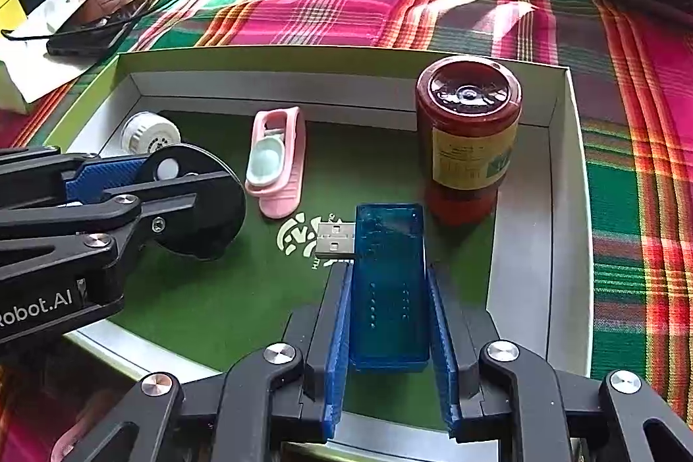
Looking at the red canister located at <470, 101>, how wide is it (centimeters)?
3cm.
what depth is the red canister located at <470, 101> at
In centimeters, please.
11cm.
